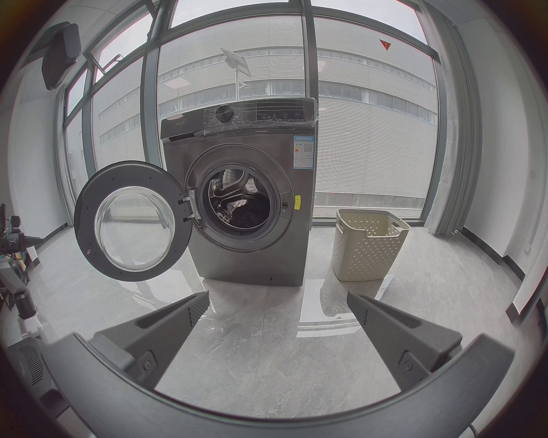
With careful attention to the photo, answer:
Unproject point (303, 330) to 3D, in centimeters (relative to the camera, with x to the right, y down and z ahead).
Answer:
(12.8, 47.6, 53.6)

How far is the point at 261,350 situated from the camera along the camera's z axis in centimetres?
46.2

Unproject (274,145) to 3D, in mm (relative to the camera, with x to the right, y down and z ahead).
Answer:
(4, -241, 457)

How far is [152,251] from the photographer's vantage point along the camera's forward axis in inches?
18.63

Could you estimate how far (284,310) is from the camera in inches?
24.73

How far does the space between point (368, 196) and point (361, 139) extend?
1.763 feet

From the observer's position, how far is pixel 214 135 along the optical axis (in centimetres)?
45.0

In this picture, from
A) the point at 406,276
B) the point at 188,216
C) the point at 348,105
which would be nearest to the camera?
the point at 188,216

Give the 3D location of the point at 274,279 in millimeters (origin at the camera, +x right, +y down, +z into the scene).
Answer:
(6, 314, 730)

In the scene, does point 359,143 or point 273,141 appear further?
point 359,143

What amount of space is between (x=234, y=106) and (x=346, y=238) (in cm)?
71.5

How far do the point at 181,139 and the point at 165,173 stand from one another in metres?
0.143

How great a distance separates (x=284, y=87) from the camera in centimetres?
95.0

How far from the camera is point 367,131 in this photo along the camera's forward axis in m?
1.011

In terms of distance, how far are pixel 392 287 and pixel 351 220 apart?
47.5 centimetres

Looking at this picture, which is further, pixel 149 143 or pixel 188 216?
pixel 149 143

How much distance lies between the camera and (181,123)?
43.4cm

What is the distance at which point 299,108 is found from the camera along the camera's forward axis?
1.311ft

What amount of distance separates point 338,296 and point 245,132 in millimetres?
844

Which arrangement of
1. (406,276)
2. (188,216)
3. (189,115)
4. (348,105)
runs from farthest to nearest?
1. (348,105)
2. (406,276)
3. (188,216)
4. (189,115)

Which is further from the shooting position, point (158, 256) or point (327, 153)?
point (327, 153)

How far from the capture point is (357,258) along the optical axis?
2.234 feet

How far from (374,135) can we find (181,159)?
1418 millimetres
